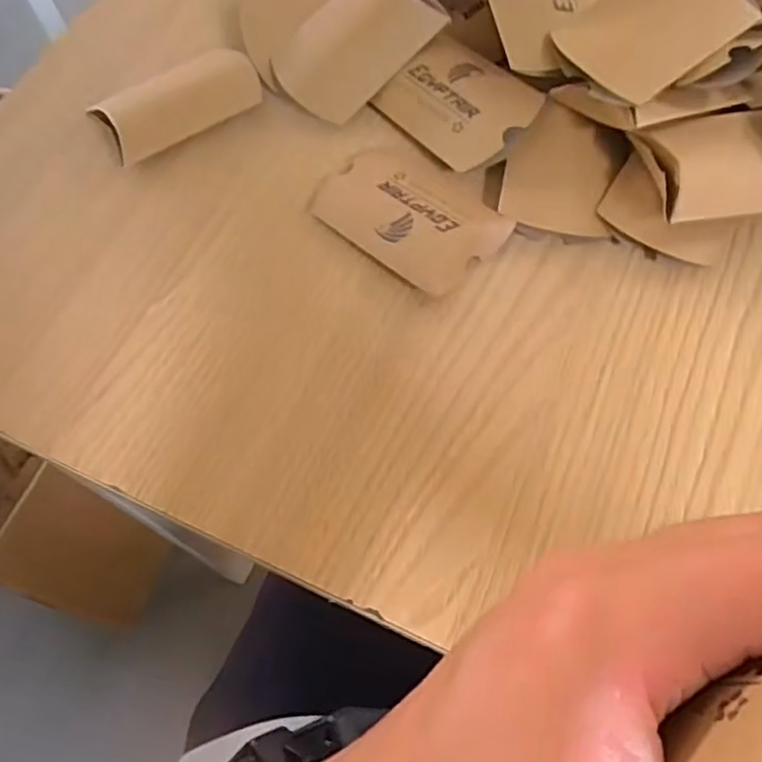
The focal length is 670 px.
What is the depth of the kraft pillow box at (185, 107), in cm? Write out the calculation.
Edge pixels: (113, 134), (253, 65)
True size: about 8.4 cm
Size in pixels = sqrt((253 - 113)^2 + (134 - 65)^2) = 156 px
Distance from the camera = focal length * true size / size in pixels = 670 * 8.4 / 156 = 36.1 cm
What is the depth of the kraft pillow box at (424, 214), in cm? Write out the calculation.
Edge pixels: (352, 158), (492, 255)
True size: about 8.2 cm
Size in pixels = sqrt((492 - 352)^2 + (255 - 158)^2) = 170 px
Distance from the camera = focal length * true size / size in pixels = 670 * 8.2 / 170 = 32.3 cm
